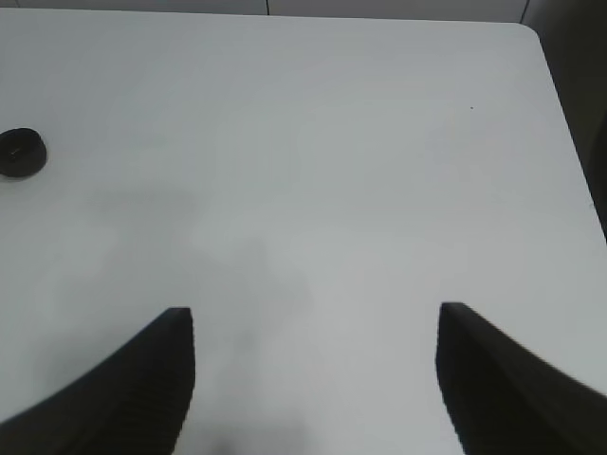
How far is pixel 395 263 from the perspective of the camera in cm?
39.4

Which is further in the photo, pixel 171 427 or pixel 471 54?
pixel 471 54

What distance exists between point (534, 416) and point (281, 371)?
283 millimetres

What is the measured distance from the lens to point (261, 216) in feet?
1.37

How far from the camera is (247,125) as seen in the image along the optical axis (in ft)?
1.59

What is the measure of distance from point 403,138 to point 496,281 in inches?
6.68

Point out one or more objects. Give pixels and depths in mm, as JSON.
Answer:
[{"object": "teacup", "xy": [21, 151], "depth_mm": 428}]

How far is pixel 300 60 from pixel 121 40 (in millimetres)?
212

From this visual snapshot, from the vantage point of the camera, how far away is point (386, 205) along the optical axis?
0.43 m

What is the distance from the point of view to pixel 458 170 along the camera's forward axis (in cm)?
45.8

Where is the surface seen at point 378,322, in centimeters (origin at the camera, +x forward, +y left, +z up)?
(36.4, -5.7, -8.5)

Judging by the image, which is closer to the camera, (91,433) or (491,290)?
(91,433)

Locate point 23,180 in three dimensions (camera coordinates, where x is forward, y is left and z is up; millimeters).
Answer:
(434, 254, 28)

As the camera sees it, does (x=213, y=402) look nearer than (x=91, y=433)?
No

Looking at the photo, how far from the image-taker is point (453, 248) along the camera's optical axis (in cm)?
40.4

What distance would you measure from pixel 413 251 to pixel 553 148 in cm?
20.0

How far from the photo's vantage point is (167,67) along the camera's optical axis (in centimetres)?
53.6

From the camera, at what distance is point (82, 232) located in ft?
1.32
